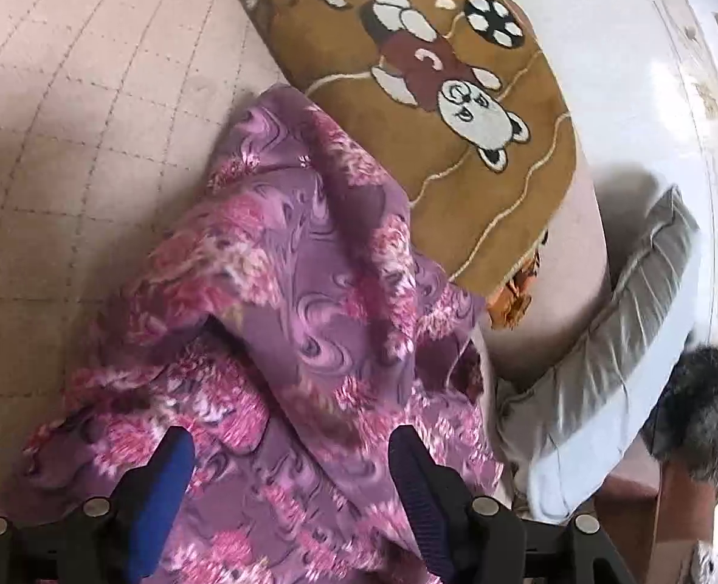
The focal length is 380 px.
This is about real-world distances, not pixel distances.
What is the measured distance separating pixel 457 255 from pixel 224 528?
0.255 meters

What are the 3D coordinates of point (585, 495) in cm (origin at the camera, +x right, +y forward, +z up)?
(39.8, 47.0, -31.6)

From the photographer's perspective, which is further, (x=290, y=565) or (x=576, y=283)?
(x=576, y=283)

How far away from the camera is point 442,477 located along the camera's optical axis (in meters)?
0.087

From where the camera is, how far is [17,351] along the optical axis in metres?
0.090

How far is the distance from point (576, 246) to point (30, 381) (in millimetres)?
560

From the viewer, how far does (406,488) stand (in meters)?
0.093

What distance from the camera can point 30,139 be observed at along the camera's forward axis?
3.94 inches

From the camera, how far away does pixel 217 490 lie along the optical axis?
0.478ft

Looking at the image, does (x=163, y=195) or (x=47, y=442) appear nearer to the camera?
(x=47, y=442)

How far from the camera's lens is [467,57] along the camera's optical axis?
33.3 centimetres

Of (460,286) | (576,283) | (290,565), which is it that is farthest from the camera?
(576,283)

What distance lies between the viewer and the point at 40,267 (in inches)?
4.03

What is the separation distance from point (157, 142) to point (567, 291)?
0.497m

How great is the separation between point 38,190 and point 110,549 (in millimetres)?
135

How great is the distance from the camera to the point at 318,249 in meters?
0.184

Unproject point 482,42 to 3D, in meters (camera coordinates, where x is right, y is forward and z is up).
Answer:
(0.152, 0.340, 0.286)

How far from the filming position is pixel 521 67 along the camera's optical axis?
1.155 ft

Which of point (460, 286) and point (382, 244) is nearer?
point (382, 244)

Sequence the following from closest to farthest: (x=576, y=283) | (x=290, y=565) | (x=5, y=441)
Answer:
(x=5, y=441) → (x=290, y=565) → (x=576, y=283)

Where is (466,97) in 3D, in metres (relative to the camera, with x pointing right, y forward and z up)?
(0.113, 0.324, 0.194)

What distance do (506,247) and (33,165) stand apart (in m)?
0.346

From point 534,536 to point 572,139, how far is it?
17.42 inches
